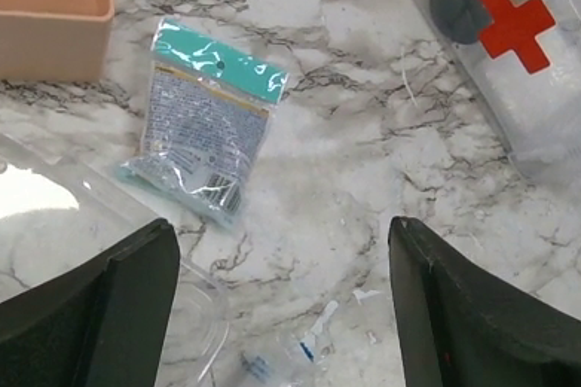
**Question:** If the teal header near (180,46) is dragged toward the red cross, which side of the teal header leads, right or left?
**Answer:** right

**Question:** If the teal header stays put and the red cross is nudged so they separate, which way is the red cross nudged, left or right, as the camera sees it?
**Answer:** right

